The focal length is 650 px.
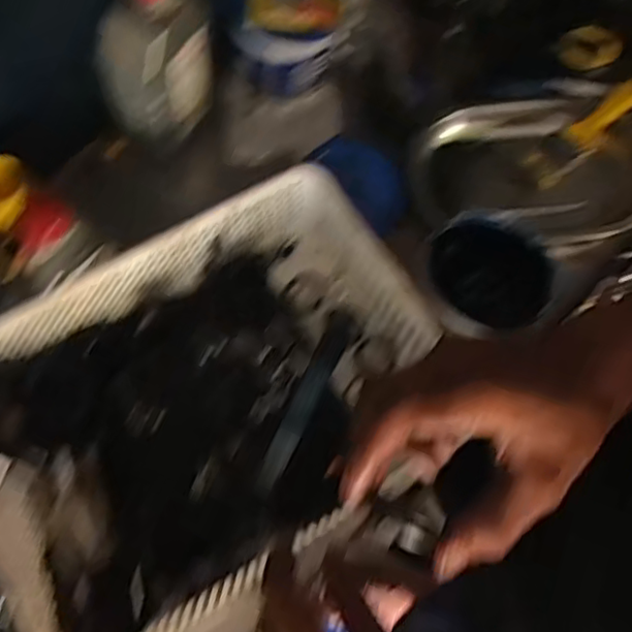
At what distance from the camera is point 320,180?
516 mm

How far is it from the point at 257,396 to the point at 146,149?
0.253 m

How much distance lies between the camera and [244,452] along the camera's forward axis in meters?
0.523

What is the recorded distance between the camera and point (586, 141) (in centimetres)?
61.0

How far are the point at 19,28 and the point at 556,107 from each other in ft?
1.599

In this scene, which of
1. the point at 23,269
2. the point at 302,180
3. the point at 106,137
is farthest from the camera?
the point at 106,137

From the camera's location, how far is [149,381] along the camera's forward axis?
52.6 centimetres

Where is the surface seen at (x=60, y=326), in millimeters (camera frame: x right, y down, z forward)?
(-199, 8, 502)

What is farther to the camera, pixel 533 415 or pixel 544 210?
pixel 544 210

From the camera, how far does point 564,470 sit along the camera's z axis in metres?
0.319

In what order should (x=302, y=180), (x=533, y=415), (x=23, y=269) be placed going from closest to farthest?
(x=533, y=415), (x=23, y=269), (x=302, y=180)

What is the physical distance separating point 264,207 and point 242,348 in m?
0.119

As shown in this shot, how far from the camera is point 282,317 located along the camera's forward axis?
1.831 ft

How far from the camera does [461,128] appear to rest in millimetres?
633

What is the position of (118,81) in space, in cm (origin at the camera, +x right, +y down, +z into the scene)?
(-15.8, -18.8, 50.5)

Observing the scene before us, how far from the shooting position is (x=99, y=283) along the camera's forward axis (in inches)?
19.49

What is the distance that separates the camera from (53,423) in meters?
0.513

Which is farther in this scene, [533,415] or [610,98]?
[610,98]

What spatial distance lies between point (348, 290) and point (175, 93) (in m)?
0.224

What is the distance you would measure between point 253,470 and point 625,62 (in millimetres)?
543

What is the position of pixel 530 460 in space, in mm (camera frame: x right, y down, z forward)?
(100, 67, 318)

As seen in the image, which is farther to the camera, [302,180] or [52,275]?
[302,180]
